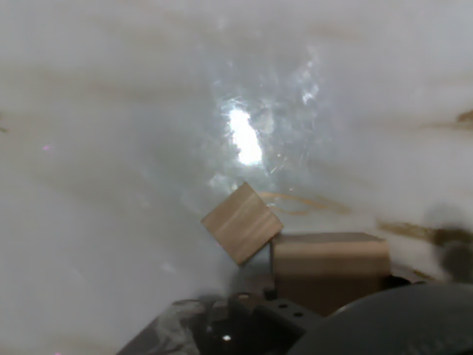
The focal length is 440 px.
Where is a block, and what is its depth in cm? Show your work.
Position in the image: (243, 225)
Edge pixels: (219, 244), (265, 205)
Span in the image = sqrt((265 - 219)^2 + (244 - 205)^2) = 60 px
Real span ≈ 2.9 cm
Depth = focal length * real span / span in the image = 440 * 2.9 / 60 = 21.3 cm
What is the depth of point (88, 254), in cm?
24.6
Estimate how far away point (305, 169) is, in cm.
24.8
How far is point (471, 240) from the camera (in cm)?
24.6
